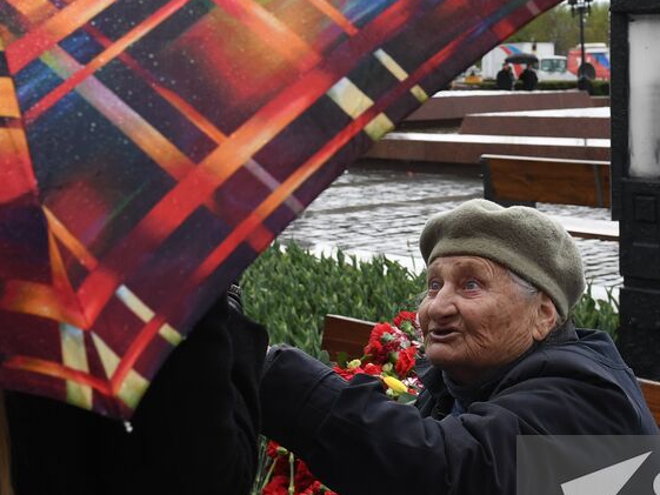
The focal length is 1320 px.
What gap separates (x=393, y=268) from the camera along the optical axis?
23.2ft

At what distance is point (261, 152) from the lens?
1519mm

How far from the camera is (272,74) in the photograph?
1.55 m

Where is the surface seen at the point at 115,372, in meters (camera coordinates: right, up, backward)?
(-0.21, -0.12, -1.37)

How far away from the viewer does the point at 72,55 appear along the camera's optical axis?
1501 mm

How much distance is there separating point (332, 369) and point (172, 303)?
2.58 ft

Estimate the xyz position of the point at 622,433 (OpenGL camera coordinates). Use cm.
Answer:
(50, -32, -227)

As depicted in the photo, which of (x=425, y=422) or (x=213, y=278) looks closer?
(x=213, y=278)

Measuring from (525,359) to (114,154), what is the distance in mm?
1158

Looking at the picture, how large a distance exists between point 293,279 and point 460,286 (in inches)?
178

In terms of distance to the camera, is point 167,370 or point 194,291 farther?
point 167,370

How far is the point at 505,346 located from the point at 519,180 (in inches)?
257

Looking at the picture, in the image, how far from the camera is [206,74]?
153 cm

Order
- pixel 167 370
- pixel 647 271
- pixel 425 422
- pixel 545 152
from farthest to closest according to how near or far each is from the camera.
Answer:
pixel 545 152 > pixel 647 271 > pixel 425 422 > pixel 167 370

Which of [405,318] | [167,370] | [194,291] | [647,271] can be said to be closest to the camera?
[194,291]

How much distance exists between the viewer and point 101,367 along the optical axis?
1.37 m

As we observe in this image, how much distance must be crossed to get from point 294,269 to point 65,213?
6020 millimetres

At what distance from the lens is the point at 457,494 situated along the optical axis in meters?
2.12

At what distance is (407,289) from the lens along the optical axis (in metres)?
6.42

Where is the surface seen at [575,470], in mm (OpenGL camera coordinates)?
(406, -368, -2183)

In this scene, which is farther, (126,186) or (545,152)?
(545,152)

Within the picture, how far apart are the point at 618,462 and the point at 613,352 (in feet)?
0.90

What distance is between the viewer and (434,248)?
263 centimetres
